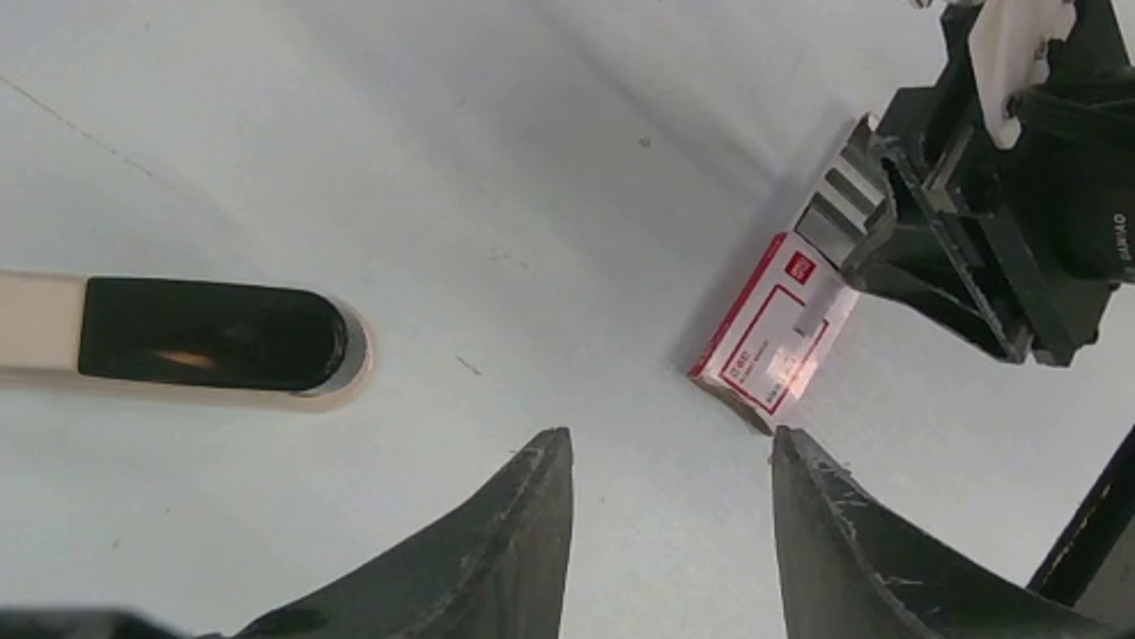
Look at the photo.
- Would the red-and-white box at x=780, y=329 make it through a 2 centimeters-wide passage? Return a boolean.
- False
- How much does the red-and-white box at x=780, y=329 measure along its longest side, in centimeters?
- Approx. 6.6 centimeters.
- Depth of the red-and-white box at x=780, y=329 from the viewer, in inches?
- Approx. 12.9 inches.
